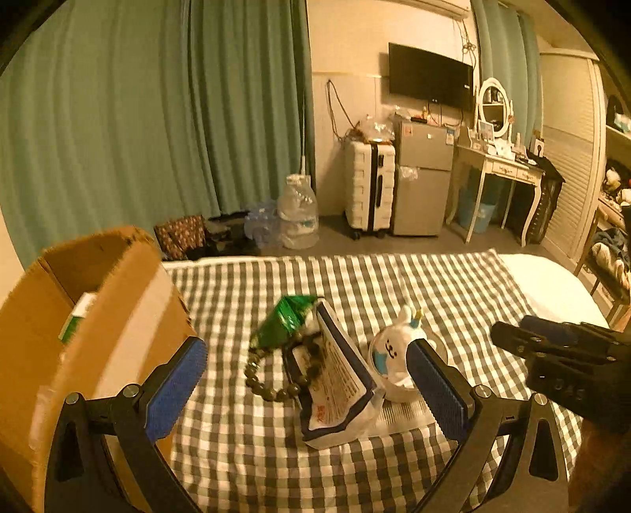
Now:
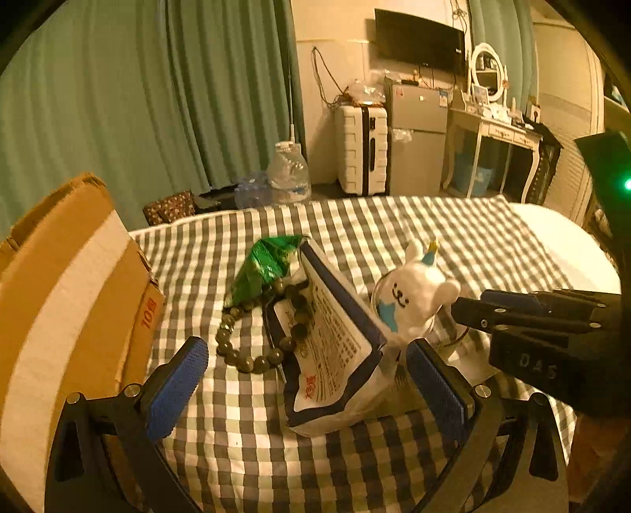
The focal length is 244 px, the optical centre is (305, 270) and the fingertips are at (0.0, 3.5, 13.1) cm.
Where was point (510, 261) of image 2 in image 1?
[492, 313]
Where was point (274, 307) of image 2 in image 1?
[292, 350]
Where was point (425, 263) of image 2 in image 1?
[411, 326]
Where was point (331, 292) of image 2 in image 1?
[339, 346]
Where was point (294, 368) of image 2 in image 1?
[308, 399]
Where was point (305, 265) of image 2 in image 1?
[320, 322]
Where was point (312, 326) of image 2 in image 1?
[323, 368]
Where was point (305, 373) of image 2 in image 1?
[317, 403]
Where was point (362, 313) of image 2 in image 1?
[360, 364]
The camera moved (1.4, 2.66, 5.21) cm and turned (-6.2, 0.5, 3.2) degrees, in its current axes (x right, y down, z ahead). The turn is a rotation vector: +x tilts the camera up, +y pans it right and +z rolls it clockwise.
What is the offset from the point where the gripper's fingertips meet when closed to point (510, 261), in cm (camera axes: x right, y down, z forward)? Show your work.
In image 1: (492, 313)
Lens distortion: too large to triangulate
Estimated depth ≈ 20.9 cm
Right of the camera ≈ 24.1 cm
Down from the camera ≈ -1.1 cm
From the fingertips = (right, down, depth) - fingertips = (24.1, -1.1, 20.9) - (0.0, 3.5, 13.1) = (24.1, -4.6, 7.8) cm
If I closed now, would that point be between the fingertips? no
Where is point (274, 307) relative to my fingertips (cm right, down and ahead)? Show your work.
In image 1: (292, 350)
Lens distortion: small
With the camera's turn undone = (292, 350) rotated by (6.2, -0.5, -3.2) degrees = (294, 322)
Parallax in x = 294 - 274 = 20 px
Pixels from centre = 294 - 305 = -11 px
Depth = (focal length * move right - pixels from centre * move ahead) / parallax = (244 * 1.4 - (-11) * 5.21) / 20 = (341.6 - (-57.31)) / 20 = 398.91 / 20 = 19.9 cm
Right of the camera = (x - centre x) * depth / focal length = (274 - 305) * 19.9 / 244 = -2.5 cm
Down from the camera = (y - centre y) * depth / focal length = (307 - 270) * 19.9 / 244 = 3.0 cm
From the fingertips = (right, down, depth) - fingertips = (-2.5, 3.0, 19.9) - (0.0, 3.5, 13.1) = (-2.5, -0.5, 6.8) cm
If I closed now, would that point be between the fingertips? no
